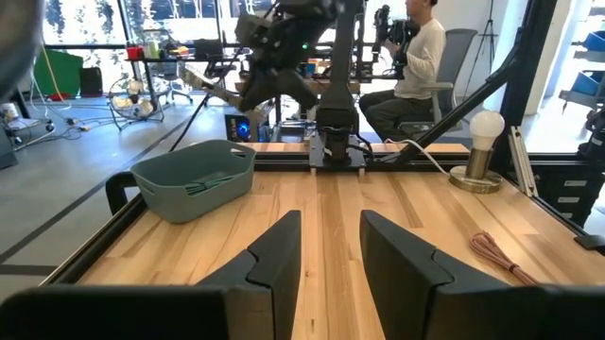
Q1. Is the spot at (x=171, y=161) or is the spot at (x=140, y=269) the farther one from the camera?
(A) the spot at (x=140, y=269) (B) the spot at (x=171, y=161)
A1. (B) the spot at (x=171, y=161)

Q2. Need depth of the spot at (x=215, y=246) from the camera.
(A) 94 mm (B) 160 mm (C) 464 mm (D) 272 mm
A2. (C) 464 mm

Q3. What is the distance between the camera and the spot at (x=220, y=57)?
(A) 7101 mm (B) 3424 mm
A3. (B) 3424 mm

Q4. So how far away from us is the spot at (x=95, y=239) in this picture?
(A) 454 mm (B) 105 mm (C) 218 mm
A4. (A) 454 mm

